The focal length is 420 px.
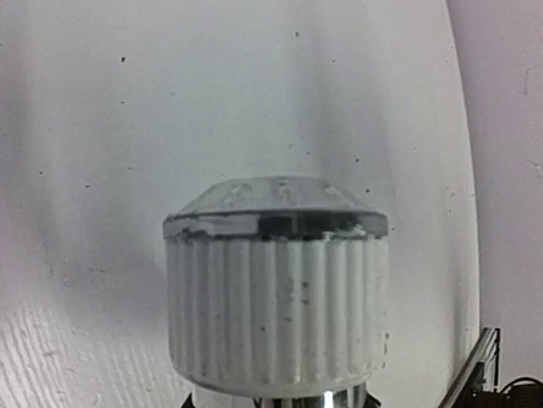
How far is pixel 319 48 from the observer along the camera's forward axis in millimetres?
323

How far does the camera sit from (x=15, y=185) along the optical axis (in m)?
0.151

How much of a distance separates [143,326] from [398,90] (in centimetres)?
36.7

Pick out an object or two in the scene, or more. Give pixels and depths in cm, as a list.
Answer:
- ribbed cap [275,302]: 5.8 cm

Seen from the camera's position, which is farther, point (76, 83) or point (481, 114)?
point (481, 114)

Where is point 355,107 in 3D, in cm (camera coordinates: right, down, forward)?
(7.5, -8.6, 35.9)

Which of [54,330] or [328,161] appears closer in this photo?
[54,330]

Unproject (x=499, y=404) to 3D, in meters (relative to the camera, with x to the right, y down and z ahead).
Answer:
(0.335, 0.306, 0.511)

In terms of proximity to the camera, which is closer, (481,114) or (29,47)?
(29,47)

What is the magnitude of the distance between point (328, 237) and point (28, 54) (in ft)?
0.539

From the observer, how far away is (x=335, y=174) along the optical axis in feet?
1.076

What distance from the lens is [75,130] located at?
173mm

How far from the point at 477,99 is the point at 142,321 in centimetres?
65.2

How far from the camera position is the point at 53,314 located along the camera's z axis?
0.528 ft

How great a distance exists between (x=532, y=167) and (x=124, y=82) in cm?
64.9

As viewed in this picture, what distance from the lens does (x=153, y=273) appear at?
20.1cm

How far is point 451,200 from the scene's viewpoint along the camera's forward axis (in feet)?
1.824

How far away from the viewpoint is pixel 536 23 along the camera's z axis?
0.549 meters
